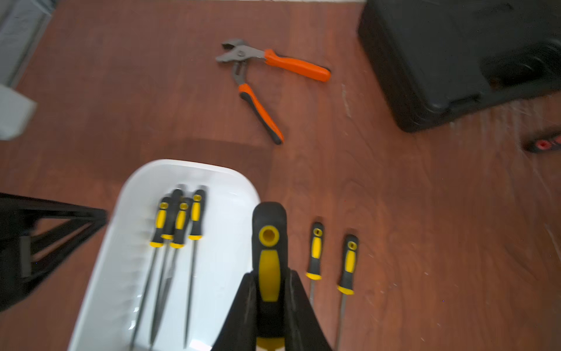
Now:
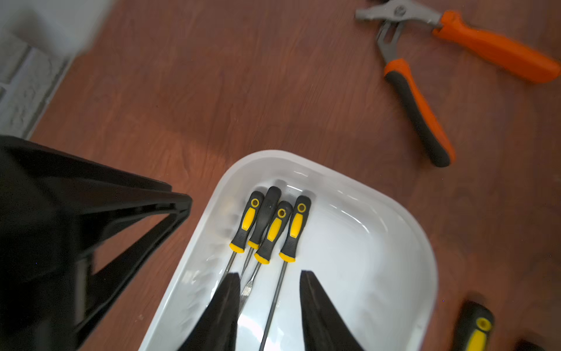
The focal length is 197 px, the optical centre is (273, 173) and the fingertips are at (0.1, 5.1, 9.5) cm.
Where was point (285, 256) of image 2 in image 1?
[193, 236]
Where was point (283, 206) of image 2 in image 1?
[183, 201]
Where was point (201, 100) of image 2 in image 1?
[114, 142]
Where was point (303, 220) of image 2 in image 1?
[201, 206]
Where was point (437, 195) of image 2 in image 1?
[286, 163]
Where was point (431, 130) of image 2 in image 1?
[266, 123]
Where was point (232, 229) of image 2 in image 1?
[150, 231]
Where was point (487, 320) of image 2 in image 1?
[319, 229]
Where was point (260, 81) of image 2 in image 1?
[159, 118]
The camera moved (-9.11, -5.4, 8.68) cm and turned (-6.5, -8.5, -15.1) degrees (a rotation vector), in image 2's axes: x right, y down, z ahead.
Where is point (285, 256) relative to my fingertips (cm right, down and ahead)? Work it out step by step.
Same point in image 1: (193, 236)
Lens distortion: small
Corrected for the turn = (193, 236) rotated by (6.5, 8.5, 15.1) degrees = (217, 192)
Shift in x = 217 - 285 = -68 px
Pixels from centre = 217 - 273 = -56 px
Depth = (focal length · move right - pixels from centre · move ahead) / shift = (197 · (-9.11) - (-56) · 8.68) / (-68) = (-1794.67 - (-486.08)) / (-68) = -1308.59 / (-68) = 19.2 cm
Right of the camera ≈ 1.2 cm
Down from the camera ≈ 7.5 cm
From the fingertips = (right, down, depth) - fingertips = (1.2, 7.5, 19.2) - (0.1, 5.1, 9.5) = (1.1, 2.4, 9.7) cm
Between the fingers? no
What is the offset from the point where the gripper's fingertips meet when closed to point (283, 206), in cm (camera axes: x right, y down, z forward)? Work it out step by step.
Same point in image 1: (183, 201)
Lens distortion: small
Corrected for the turn = (183, 201) rotated by (6.5, 8.5, 15.1) degrees = (215, 159)
Shift in x = 215 - 283 = -68 px
Pixels from centre = 215 - 273 = -58 px
Depth = (focal length · move right - pixels from centre · move ahead) / shift = (197 · (-9.11) - (-58) · 8.68) / (-68) = (-1794.67 - (-503.44)) / (-68) = -1291.23 / (-68) = 19.0 cm
Right of the camera ≈ 0.9 cm
Down from the camera ≈ 3.0 cm
From the fingertips = (right, down, depth) - fingertips = (0.9, 3.0, 19.0) - (0.1, 5.1, 9.5) = (0.8, -2.1, 9.5) cm
Between the fingers? no
